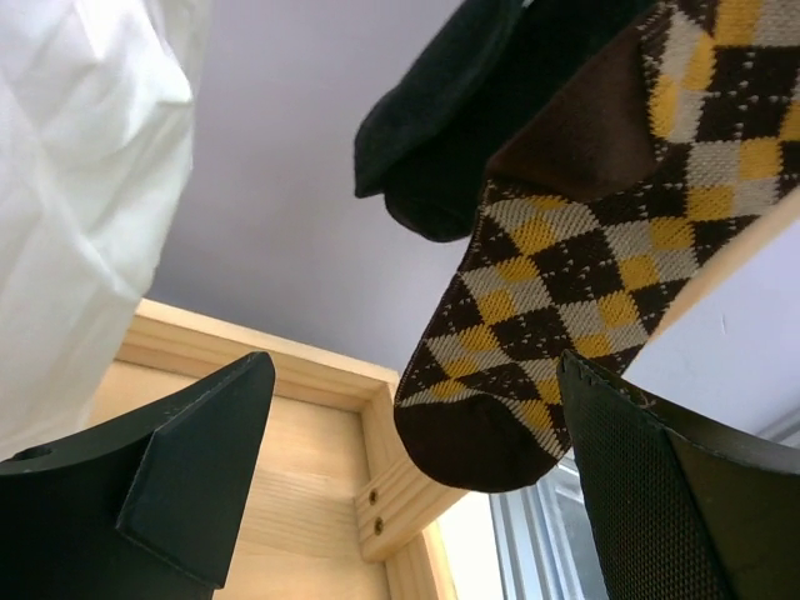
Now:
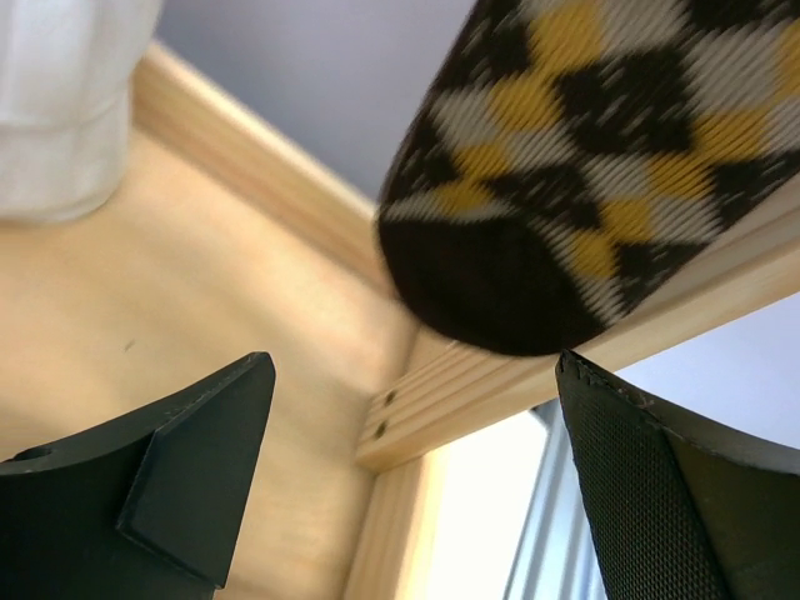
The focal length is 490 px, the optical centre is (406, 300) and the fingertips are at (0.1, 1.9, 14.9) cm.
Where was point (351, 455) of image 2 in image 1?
[360, 557]
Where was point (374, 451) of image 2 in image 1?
[380, 547]
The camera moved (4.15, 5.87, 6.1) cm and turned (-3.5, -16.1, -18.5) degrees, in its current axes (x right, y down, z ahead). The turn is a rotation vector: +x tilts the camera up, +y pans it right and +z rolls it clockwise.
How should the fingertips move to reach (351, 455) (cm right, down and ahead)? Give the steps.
Match in image 1: (360, 557)
Lens distortion: small
With the camera's turn undone = (360, 557) rotated by (3.5, 16.1, 18.5) degrees = (423, 513)
Shift in x = 423 - 351 = 72 px
Pixels from centre = 423 - 406 = 17 px
Depth = (focal length * move right - pixels from centre * move ahead) / shift = (490 * 4.15 - 17 * 6.1) / 72 = (2033.5 - 103.7) / 72 = 1929.8 / 72 = 26.8 cm
Right of the camera = (x - centre x) * depth / focal length = (351 - 406) * 26.8 / 490 = -3.0 cm
Down from the camera = (y - centre y) * depth / focal length = (455 - 300) * 26.8 / 490 = 8.5 cm
Offset = (right, down, depth) - fingertips = (-3.0, 8.5, 26.8) - (0.1, 1.9, 14.9) = (-3.1, 6.6, 11.9) cm
Between the fingers? no
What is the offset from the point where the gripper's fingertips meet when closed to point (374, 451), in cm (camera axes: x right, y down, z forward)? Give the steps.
Match in image 1: (380, 547)
Lens distortion: small
With the camera's turn undone = (380, 547) rotated by (3.5, 16.1, 18.5) degrees = (444, 513)
Shift in x = 444 - 374 = 70 px
Pixels from centre = 444 - 406 = 38 px
Depth = (focal length * move right - pixels from centre * move ahead) / shift = (490 * 4.15 - 38 * 6.1) / 70 = (2033.5 - 231.8) / 70 = 1801.7 / 70 = 25.7 cm
Right of the camera = (x - centre x) * depth / focal length = (374 - 406) * 25.7 / 490 = -1.7 cm
Down from the camera = (y - centre y) * depth / focal length = (451 - 300) * 25.7 / 490 = 7.9 cm
Offset = (right, down, depth) - fingertips = (-1.7, 7.9, 25.7) - (0.1, 1.9, 14.9) = (-1.8, 6.0, 10.8) cm
Between the fingers? no
